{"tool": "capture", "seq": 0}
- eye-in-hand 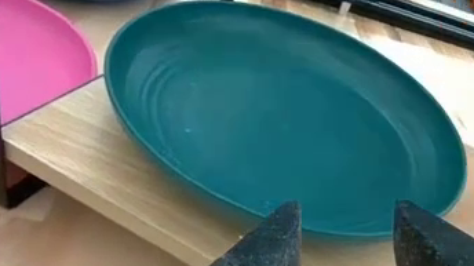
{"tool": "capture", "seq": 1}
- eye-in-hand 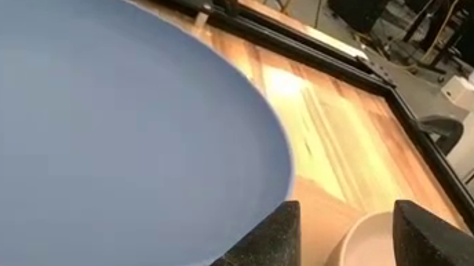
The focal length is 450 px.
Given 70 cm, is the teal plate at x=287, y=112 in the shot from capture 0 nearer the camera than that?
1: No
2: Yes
2
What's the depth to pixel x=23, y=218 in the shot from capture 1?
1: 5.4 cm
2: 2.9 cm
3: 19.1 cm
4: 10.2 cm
3
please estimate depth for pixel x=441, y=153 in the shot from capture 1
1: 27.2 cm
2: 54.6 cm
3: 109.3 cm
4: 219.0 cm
2
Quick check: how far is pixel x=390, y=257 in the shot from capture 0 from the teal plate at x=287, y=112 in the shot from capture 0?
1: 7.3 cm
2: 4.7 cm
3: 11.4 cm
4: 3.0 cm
3
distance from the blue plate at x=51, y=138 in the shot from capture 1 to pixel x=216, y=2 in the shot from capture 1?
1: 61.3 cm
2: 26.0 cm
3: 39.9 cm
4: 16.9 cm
3
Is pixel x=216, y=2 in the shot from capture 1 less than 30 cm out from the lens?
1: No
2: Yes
1
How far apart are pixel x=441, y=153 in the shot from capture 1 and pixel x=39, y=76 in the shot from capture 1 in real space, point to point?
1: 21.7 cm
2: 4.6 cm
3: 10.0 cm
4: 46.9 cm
4
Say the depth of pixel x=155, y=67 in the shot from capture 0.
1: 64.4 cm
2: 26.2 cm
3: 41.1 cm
2
